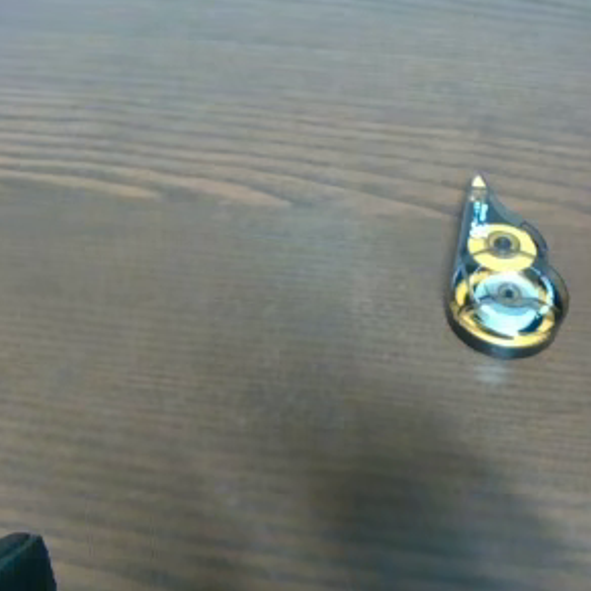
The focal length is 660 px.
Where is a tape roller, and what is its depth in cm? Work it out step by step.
Position in the image: (509, 298)
Endpoints: (456, 260), (561, 280)
Span in the image = sqrt((561 - 456)^2 + (280 - 260)^2) = 107 px
True span ≈ 4.3 cm
Depth = focal length * true span / span in the image = 660 * 4.3 / 107 = 26.5 cm
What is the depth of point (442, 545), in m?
0.210
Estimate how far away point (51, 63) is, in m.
0.369
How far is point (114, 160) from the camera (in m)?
0.320
